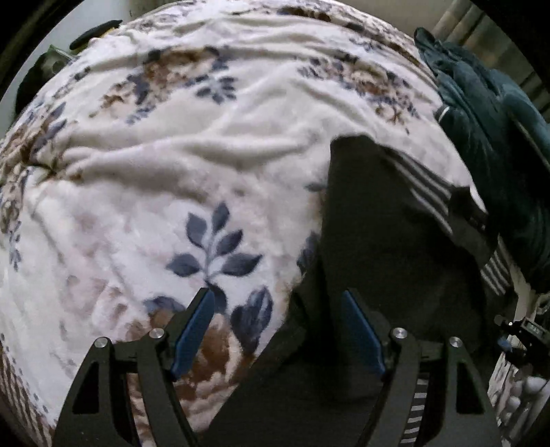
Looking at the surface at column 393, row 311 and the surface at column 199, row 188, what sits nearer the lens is the surface at column 393, row 311.
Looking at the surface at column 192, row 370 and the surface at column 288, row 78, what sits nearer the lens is the surface at column 192, row 370.
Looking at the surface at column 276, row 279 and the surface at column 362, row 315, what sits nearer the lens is the surface at column 362, row 315.
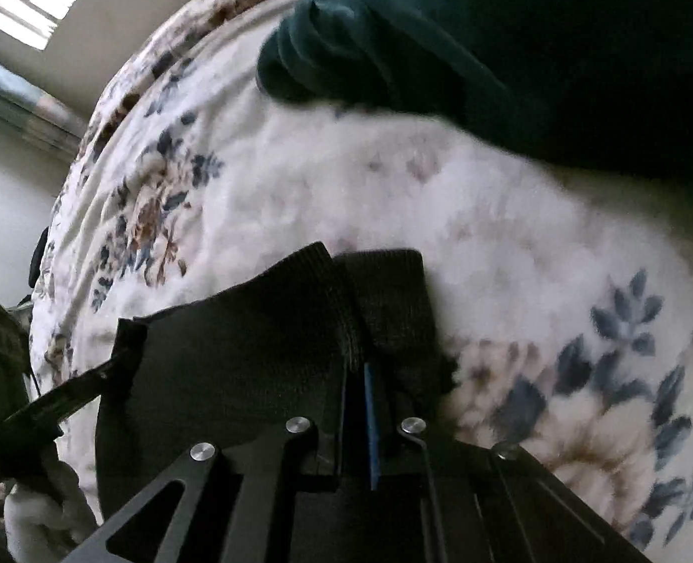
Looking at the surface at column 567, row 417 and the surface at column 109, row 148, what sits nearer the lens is the surface at column 567, row 417.
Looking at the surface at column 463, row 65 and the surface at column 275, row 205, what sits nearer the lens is the surface at column 463, row 65.
